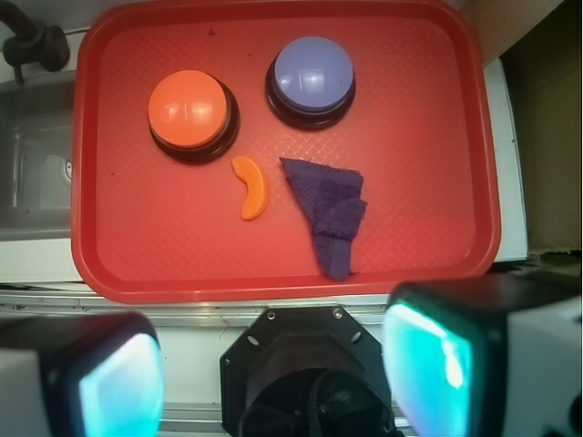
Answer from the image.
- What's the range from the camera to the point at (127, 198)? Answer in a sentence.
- The distance from the camera to the point at (127, 198) comes out to 28.2 centimetres.
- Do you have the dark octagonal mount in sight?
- Yep
